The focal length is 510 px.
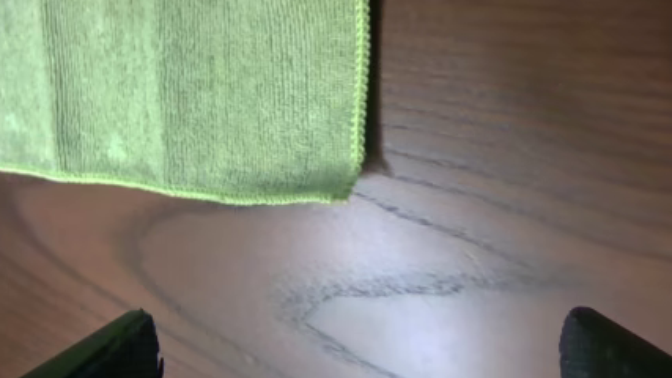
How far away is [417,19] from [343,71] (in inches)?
1.22

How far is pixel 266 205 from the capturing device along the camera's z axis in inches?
8.16

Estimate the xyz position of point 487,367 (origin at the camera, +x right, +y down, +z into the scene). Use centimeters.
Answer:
(5.3, 6.2, 18.0)

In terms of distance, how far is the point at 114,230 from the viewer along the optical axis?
25.3 cm

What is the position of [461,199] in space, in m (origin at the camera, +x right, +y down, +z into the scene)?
(0.042, 0.003, 0.170)

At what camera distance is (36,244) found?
284mm

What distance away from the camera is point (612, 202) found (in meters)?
0.149

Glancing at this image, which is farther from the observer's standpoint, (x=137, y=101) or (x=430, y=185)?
(x=137, y=101)

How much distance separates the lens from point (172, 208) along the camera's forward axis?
23.2cm

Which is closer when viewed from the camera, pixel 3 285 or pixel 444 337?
pixel 444 337

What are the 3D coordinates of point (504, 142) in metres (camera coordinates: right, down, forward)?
(0.053, -0.015, 0.160)

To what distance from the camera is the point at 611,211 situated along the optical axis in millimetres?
150

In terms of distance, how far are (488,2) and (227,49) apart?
10.1 cm

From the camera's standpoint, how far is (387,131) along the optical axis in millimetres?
177

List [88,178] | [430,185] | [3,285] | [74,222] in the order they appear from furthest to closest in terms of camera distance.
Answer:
[3,285] > [74,222] > [88,178] > [430,185]

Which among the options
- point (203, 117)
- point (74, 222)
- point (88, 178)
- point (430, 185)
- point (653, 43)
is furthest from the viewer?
point (74, 222)

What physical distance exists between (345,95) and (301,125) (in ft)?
0.074

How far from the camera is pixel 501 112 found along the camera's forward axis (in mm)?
158

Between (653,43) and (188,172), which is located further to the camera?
(188,172)

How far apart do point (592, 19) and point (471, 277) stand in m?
0.090

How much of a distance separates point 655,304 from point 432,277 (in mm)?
69

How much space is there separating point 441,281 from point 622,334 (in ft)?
0.332

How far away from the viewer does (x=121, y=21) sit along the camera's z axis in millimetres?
219
